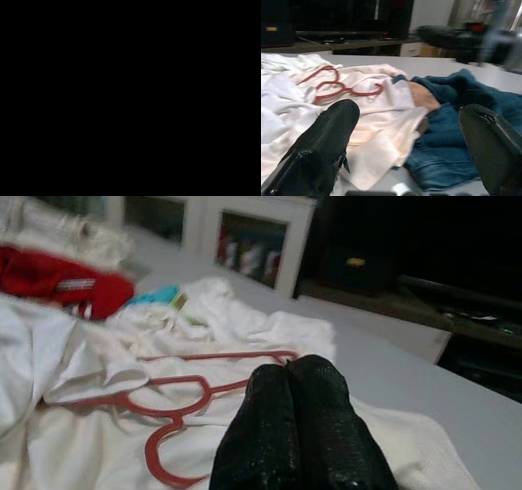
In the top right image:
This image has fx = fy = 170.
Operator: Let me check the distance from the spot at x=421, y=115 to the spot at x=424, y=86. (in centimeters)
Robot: Close to 15.1 cm.
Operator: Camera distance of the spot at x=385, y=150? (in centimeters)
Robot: The camera is 20.7 cm from the spot at x=385, y=150.
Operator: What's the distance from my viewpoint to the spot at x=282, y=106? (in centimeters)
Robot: That's 22.4 cm.
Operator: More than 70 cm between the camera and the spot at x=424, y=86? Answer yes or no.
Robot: No
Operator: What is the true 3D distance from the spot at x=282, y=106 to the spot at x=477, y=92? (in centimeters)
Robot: roughly 35.6 cm
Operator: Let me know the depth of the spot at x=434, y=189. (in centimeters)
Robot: 19.3 cm from the camera.
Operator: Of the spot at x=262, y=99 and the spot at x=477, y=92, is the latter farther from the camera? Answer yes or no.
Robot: Yes
